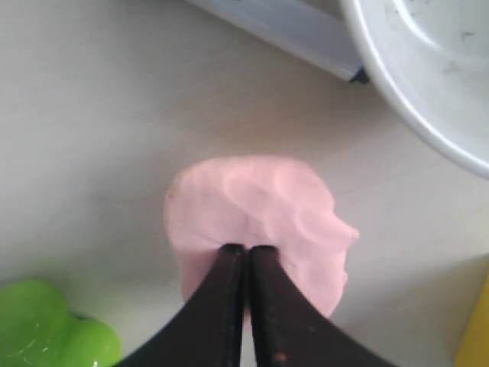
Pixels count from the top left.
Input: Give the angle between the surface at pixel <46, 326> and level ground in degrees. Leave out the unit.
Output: 51
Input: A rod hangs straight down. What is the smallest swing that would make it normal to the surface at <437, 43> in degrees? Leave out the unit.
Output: 16
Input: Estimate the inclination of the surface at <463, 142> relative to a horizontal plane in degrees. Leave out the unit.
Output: 61
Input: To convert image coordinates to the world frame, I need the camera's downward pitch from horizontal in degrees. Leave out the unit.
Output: 69
